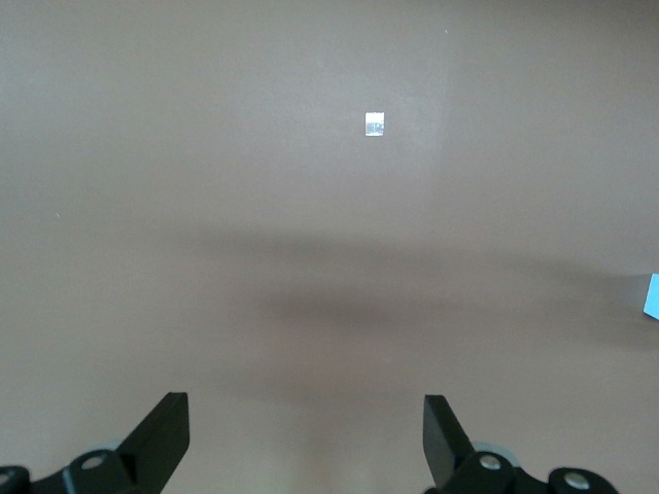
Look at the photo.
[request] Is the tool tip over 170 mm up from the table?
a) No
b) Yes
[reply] b) Yes
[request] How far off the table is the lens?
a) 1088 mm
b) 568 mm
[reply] b) 568 mm
